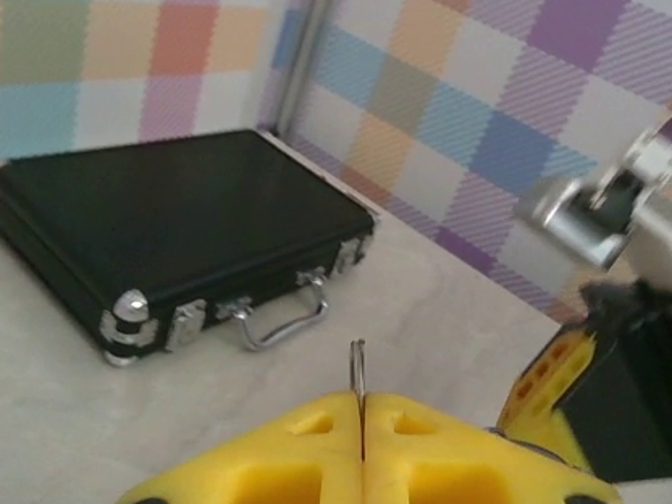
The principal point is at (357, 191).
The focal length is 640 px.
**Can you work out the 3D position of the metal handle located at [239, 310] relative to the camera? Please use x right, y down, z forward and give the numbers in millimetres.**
-94, 96, 509

